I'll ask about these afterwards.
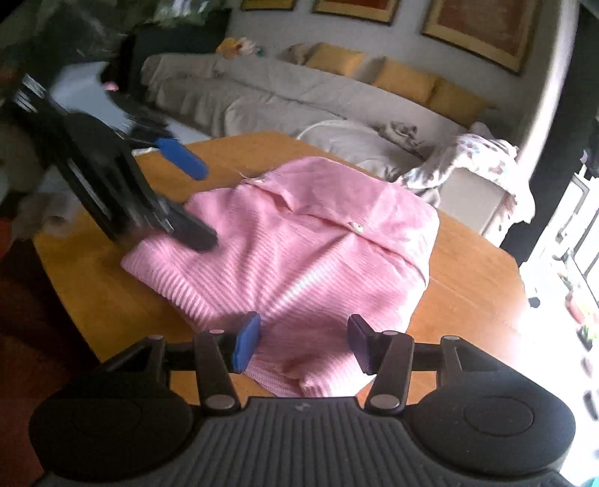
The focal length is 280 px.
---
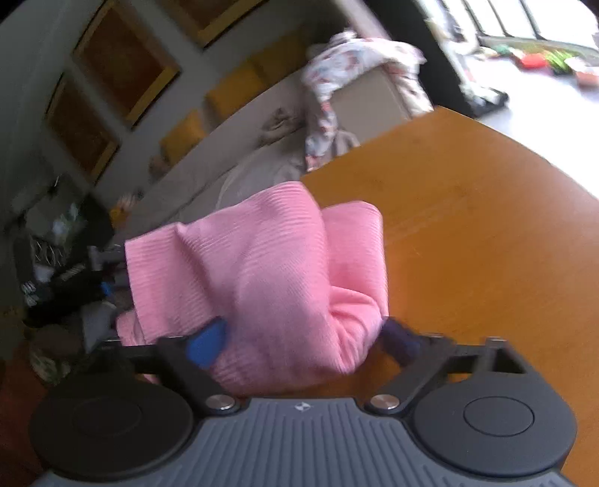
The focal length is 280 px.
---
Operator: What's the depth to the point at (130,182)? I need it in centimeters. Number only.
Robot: 210.7
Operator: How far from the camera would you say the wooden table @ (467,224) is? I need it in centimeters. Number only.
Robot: 17.5
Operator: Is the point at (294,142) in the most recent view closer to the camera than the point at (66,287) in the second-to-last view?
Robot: no
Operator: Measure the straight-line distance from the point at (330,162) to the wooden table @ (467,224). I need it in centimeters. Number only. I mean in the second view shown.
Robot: 29.6
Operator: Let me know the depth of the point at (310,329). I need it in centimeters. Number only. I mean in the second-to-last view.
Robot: 14.4
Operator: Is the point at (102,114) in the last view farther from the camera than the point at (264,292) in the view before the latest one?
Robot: yes
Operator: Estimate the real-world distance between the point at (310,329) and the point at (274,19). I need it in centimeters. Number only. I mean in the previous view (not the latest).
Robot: 265.1
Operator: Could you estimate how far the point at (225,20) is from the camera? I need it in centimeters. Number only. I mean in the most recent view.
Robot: 121.1
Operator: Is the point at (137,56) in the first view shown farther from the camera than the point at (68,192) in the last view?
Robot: no
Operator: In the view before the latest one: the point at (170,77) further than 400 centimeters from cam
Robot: no
